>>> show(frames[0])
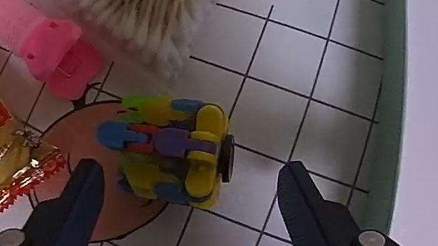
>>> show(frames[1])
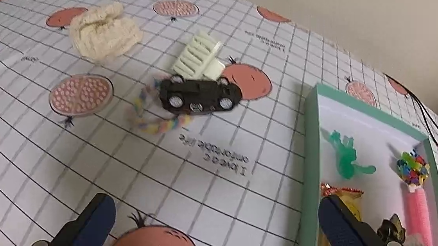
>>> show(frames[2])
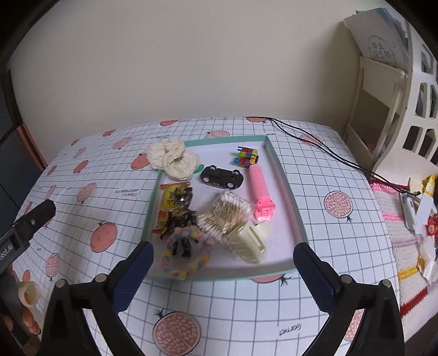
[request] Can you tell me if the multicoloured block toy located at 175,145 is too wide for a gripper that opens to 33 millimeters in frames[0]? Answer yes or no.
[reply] Yes.
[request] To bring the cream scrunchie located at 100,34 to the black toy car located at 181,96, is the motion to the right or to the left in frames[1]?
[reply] Right.
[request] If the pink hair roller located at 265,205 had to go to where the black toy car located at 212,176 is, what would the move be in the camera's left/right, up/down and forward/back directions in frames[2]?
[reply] 80 millimeters to the left; 48 millimeters up; 52 millimeters forward.
